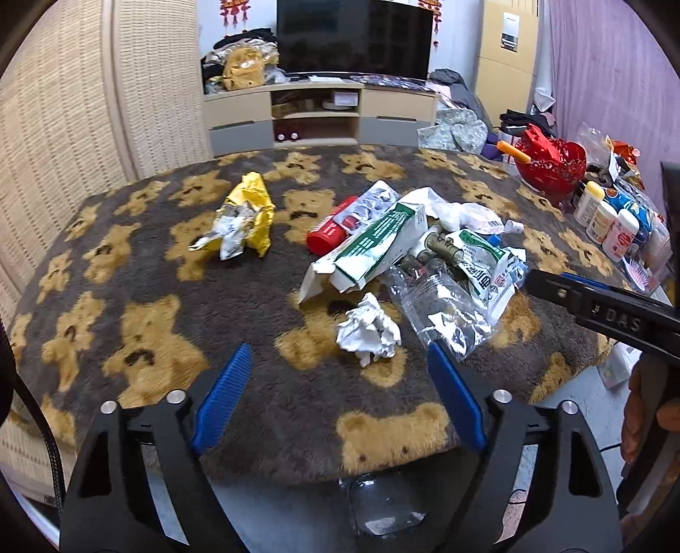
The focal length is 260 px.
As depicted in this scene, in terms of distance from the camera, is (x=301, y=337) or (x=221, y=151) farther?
(x=221, y=151)

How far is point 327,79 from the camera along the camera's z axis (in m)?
1.293

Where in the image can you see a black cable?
(41, 425)

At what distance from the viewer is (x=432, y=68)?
148.3 centimetres

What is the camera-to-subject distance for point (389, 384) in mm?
179

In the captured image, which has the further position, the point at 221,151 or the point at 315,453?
the point at 221,151

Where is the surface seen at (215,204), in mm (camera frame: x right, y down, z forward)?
(-184, -102, 344)

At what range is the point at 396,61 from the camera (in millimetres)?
1374

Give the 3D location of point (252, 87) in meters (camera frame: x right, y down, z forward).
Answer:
(-0.495, -1.040, 1.135)

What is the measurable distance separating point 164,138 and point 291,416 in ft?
2.943

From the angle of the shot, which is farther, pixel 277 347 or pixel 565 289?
pixel 277 347

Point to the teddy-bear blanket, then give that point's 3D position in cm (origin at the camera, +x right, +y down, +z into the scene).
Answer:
(140, 272), at (-23.9, -0.1, 24.5)

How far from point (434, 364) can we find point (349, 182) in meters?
0.342

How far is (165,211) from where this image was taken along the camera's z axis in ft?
1.104

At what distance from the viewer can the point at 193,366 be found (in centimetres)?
17.7

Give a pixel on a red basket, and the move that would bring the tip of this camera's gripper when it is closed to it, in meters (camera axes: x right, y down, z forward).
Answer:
[550, 164], offset (0.464, -0.275, 0.271)

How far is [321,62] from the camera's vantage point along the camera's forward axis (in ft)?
4.358

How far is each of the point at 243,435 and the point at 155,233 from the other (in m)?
0.296

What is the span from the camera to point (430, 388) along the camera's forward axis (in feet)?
0.577

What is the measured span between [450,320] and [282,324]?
0.135 meters
